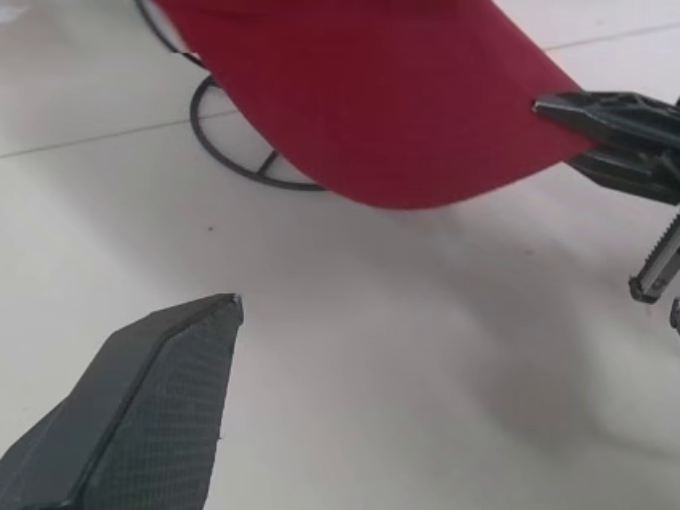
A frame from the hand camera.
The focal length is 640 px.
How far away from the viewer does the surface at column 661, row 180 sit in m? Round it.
0.24
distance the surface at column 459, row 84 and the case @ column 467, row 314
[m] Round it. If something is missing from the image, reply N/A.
N/A
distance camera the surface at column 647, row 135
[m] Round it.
0.22
